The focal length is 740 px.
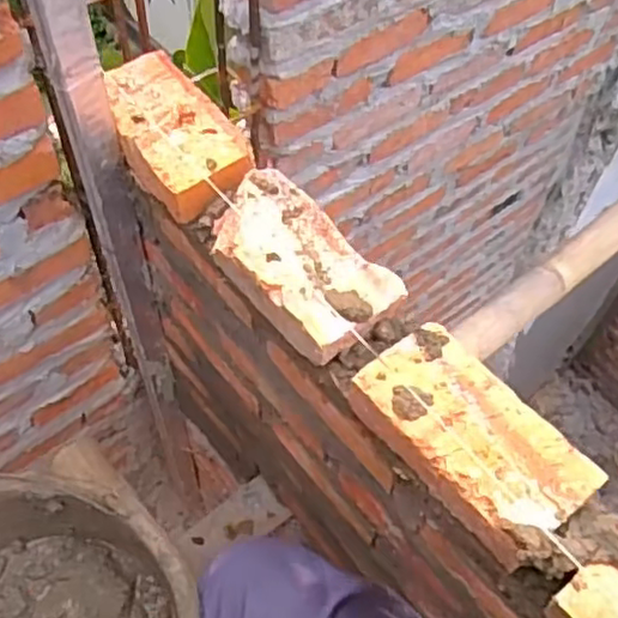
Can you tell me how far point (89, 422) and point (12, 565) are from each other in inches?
15.87

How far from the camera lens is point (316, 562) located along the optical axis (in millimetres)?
592

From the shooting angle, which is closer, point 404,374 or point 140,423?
point 404,374

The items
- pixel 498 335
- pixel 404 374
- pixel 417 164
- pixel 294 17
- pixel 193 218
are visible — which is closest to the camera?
pixel 404 374

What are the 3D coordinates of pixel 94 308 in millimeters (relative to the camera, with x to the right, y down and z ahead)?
(-261, -1, 901)

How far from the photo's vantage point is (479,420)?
484mm

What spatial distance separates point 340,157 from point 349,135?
37mm

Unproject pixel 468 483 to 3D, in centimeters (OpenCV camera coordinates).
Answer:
(9.9, 10.8, 45.9)

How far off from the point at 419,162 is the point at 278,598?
838 mm

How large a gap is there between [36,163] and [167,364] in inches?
14.04

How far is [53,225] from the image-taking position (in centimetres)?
76.1

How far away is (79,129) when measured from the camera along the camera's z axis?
1.966ft

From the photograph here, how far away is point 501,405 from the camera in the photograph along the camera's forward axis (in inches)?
19.40

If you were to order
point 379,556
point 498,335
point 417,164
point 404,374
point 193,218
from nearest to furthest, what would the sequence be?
point 404,374 → point 193,218 → point 379,556 → point 498,335 → point 417,164

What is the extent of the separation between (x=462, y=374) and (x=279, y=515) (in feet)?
1.585

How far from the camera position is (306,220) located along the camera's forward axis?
57.4 cm

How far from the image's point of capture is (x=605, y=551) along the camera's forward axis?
0.436 metres

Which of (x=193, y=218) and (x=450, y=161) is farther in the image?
(x=450, y=161)

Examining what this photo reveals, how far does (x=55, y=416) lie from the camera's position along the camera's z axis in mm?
1023

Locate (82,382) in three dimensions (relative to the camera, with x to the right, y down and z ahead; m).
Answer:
(-0.312, 0.101, 1.019)

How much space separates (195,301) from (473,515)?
36.7cm

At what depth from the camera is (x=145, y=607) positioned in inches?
26.99

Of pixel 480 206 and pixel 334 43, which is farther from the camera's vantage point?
pixel 480 206
